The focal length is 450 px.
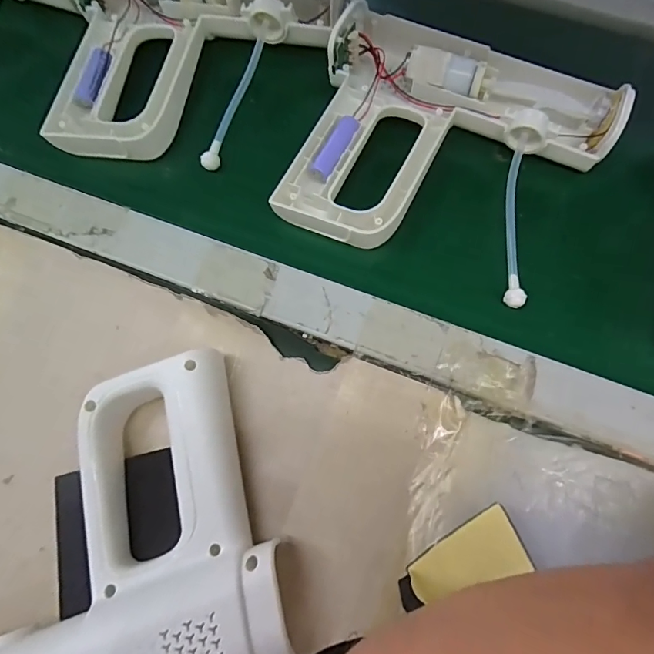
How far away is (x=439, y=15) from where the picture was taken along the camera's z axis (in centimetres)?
39.9

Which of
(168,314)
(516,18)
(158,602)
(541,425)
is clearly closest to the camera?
(158,602)

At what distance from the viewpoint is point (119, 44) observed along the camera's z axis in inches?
14.13

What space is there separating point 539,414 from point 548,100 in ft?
0.782

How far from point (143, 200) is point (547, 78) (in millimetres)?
335

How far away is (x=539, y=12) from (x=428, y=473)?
0.405m

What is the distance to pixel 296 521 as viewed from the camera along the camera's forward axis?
278 millimetres

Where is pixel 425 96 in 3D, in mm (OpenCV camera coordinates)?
(76, -175, 331)

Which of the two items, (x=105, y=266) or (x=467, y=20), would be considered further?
(x=467, y=20)

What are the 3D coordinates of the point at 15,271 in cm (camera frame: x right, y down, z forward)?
(-22.6, -4.1, 34.3)

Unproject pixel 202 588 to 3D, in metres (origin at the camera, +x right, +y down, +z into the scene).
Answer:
(-0.063, 0.135, 0.245)

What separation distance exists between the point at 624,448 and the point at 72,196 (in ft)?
1.375

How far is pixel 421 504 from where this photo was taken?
0.899 ft

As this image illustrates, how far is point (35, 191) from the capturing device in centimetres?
34.9

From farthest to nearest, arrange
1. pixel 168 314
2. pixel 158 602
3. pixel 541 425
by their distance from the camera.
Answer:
1. pixel 168 314
2. pixel 541 425
3. pixel 158 602

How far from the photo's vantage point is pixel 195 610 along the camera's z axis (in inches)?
9.43

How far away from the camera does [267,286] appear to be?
321 millimetres

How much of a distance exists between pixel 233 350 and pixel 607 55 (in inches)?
15.87

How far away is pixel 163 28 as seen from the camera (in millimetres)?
354

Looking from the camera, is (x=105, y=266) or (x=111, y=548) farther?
(x=105, y=266)

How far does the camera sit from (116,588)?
25.9 cm

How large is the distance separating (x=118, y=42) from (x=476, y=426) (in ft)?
1.303

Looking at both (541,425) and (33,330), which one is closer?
(541,425)
